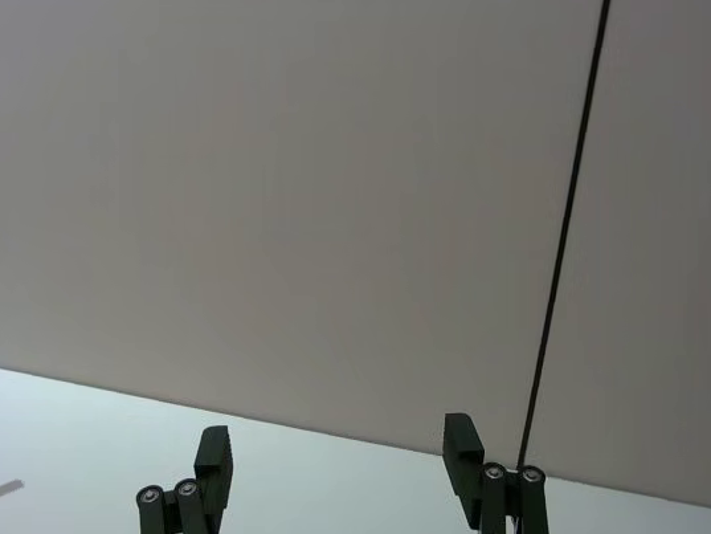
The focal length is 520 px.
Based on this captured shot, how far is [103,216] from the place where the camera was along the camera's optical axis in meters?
0.403

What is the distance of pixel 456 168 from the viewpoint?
328mm

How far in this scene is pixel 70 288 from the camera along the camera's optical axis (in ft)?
1.425

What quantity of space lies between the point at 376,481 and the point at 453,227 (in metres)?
0.184

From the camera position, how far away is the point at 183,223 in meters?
0.387

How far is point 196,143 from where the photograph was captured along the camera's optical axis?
36.5 cm

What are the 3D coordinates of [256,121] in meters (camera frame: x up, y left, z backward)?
(0.098, 0.067, -0.349)

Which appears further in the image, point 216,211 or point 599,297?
point 216,211

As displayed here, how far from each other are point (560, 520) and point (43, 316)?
0.446m

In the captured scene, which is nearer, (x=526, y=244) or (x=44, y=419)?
(x=526, y=244)

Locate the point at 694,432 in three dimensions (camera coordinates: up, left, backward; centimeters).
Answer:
(-10.6, -21.7, -34.2)

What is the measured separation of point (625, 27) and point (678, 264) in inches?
5.36

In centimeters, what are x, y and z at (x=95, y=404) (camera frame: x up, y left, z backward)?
(-11.9, 22.4, -43.2)

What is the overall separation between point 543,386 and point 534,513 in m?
0.248

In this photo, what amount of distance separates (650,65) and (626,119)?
29 mm

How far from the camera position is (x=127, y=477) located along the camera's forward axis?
1.167 feet

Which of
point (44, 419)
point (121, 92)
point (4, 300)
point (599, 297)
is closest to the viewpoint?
point (599, 297)

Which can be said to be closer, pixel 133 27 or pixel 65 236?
pixel 133 27

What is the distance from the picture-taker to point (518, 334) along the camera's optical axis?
35.1 cm

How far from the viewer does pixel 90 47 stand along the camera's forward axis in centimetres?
36.2

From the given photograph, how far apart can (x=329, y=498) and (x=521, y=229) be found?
21.6 centimetres

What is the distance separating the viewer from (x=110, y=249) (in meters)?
0.412

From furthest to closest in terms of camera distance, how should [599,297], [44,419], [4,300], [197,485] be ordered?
[4,300] > [44,419] > [599,297] > [197,485]
